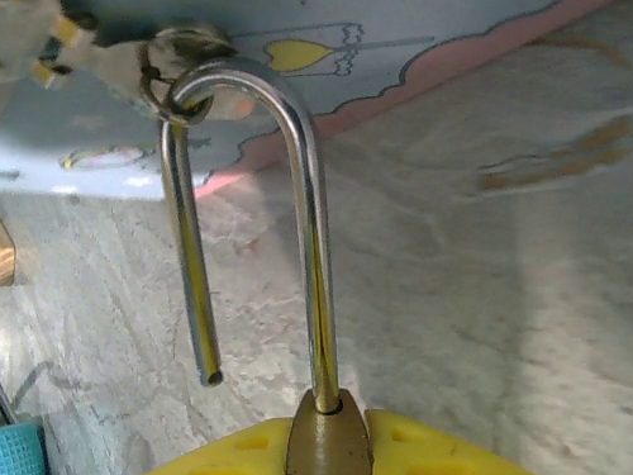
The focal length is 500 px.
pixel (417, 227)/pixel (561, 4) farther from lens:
pixel (417, 227)
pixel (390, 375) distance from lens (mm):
95
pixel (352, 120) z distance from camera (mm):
100
